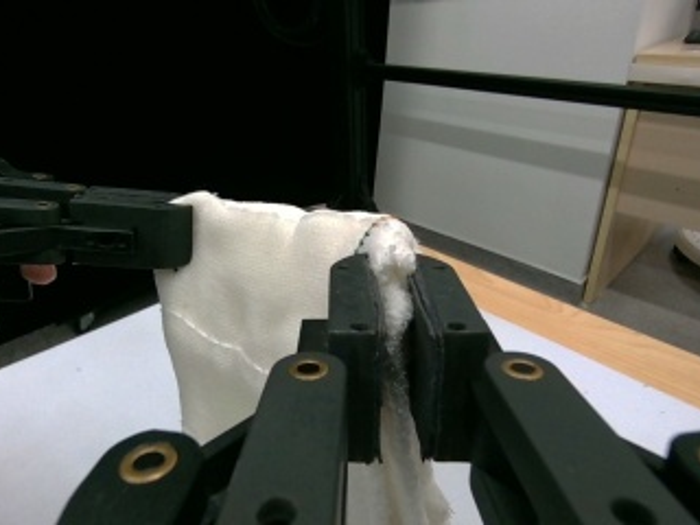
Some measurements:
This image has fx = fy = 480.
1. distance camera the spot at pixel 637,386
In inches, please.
14.9 in
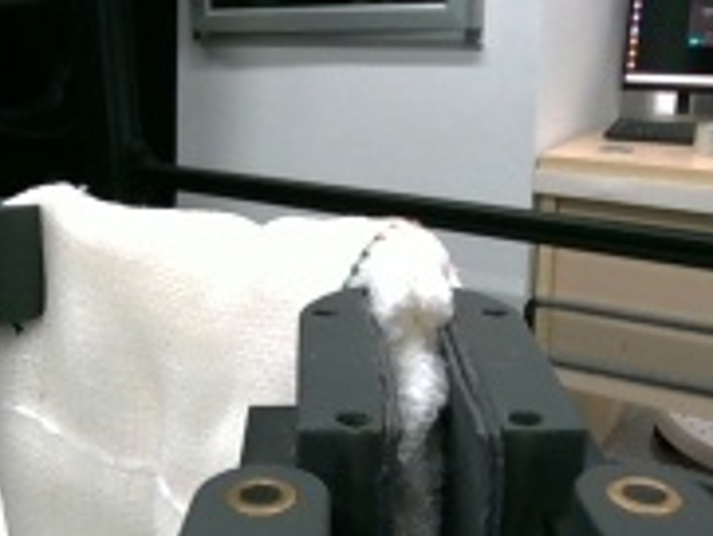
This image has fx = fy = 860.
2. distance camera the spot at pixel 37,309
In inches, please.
6.7 in
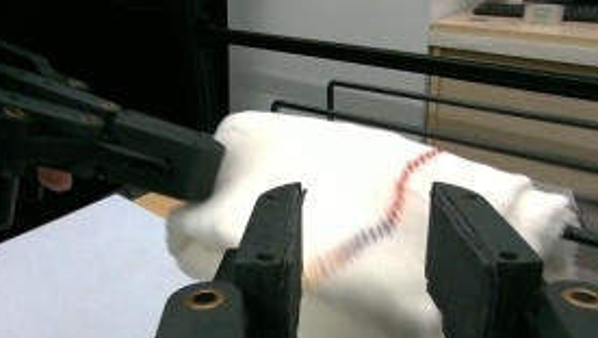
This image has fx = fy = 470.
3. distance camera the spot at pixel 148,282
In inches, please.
21.3 in
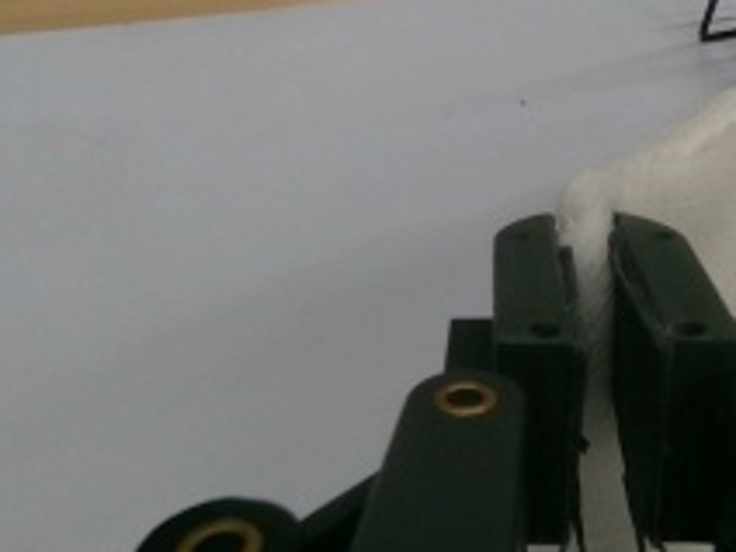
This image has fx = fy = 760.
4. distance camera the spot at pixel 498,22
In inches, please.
14.3 in
